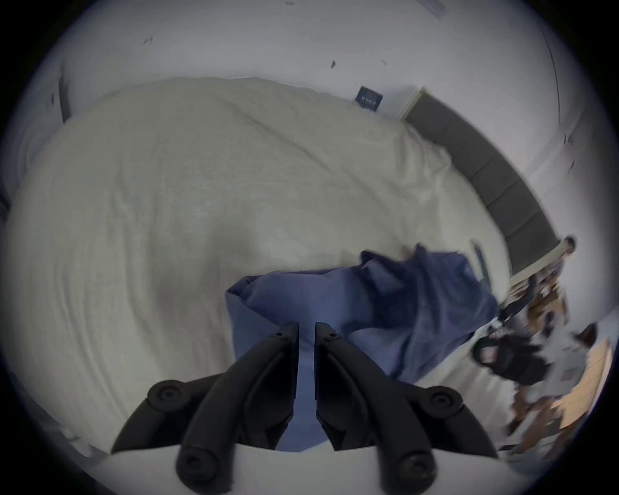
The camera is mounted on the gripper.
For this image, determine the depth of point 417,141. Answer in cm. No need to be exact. 68cm
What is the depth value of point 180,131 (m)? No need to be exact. 0.24m
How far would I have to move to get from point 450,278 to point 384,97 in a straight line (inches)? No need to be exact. 48in
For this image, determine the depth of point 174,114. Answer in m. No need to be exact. 0.27m
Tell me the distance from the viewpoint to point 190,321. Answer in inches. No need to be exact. 5in
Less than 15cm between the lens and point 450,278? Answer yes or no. No
